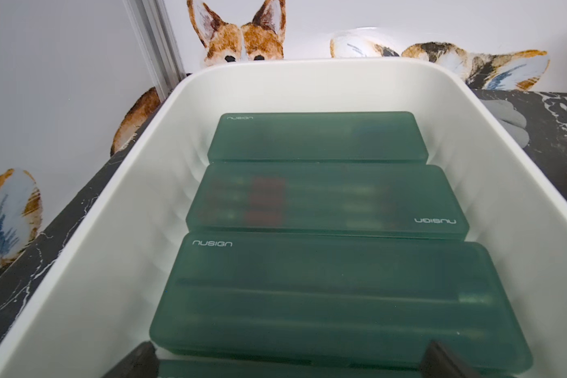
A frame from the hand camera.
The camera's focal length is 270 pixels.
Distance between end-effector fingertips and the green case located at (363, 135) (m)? 0.198
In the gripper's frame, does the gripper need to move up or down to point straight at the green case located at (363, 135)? up
